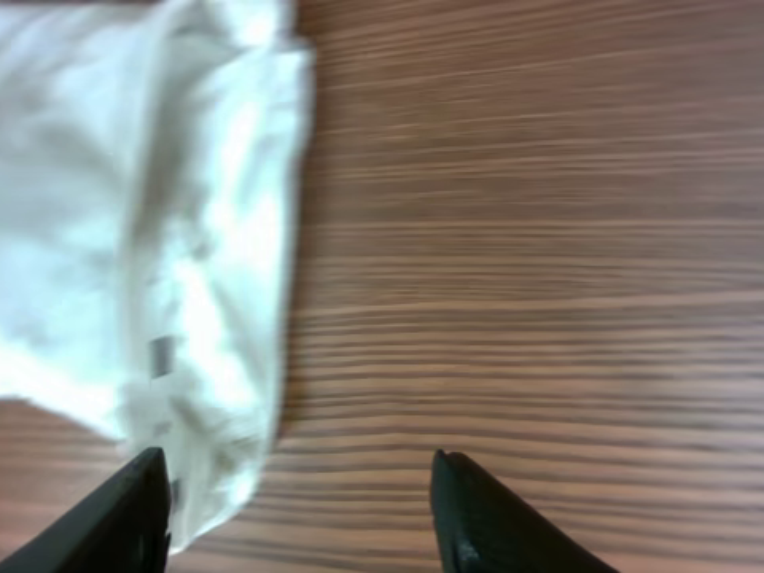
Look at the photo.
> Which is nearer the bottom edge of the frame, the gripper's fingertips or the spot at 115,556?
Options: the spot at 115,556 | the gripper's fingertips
the spot at 115,556
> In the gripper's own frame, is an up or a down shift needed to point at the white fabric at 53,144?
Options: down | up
up
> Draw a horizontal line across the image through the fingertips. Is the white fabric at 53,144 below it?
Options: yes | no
no
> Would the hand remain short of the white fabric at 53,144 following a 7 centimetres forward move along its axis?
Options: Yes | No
Yes
